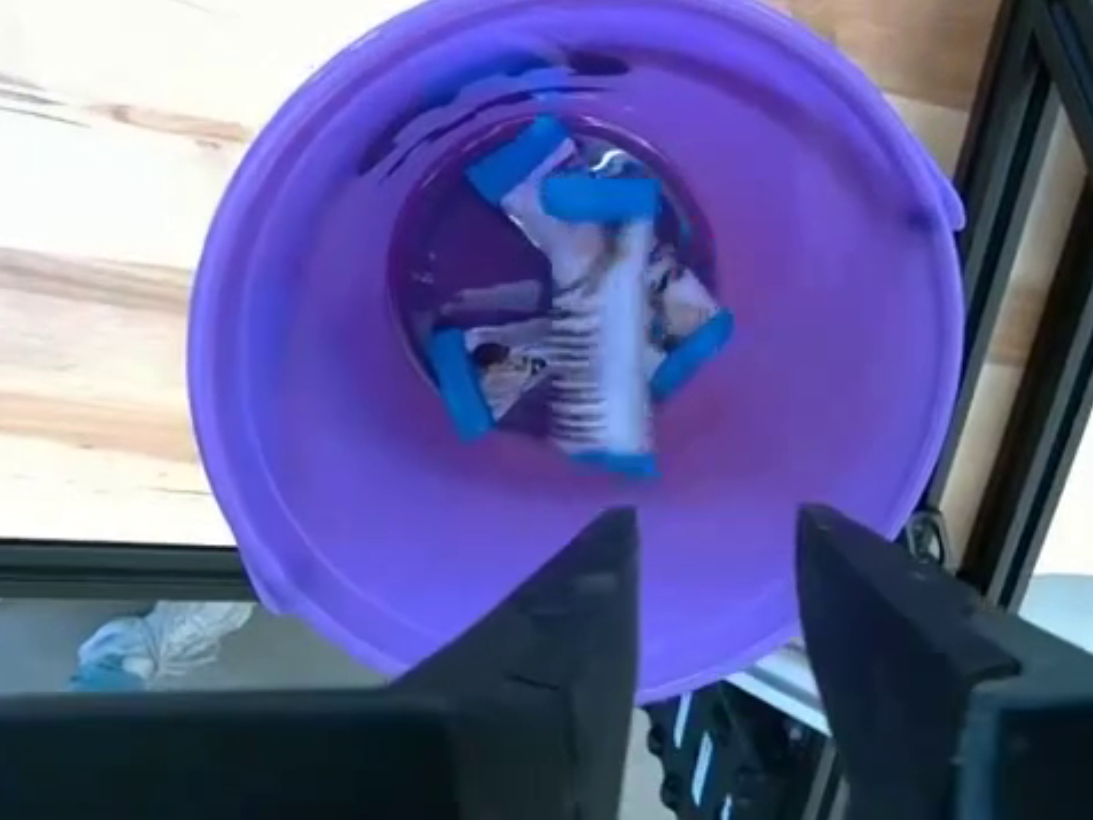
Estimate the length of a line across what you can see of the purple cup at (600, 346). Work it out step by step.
Physical size: about 14.6 cm
Edge pixels: (188, 340), (958, 353)
Apparent size = sqrt((958 - 188)^2 + (353 - 340)^2) = 770 px
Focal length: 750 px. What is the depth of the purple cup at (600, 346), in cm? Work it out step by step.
Depth = focal length * physical size / apparent size = 750 * 14.6 / 770 = 14.2 cm
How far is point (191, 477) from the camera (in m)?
0.244
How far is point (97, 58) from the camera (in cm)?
20.0
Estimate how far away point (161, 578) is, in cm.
25.1
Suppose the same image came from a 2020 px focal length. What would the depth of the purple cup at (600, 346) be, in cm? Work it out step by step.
Depth = focal length * physical size / apparent size = 2020 * 14.6 / 770 = 38.3 cm
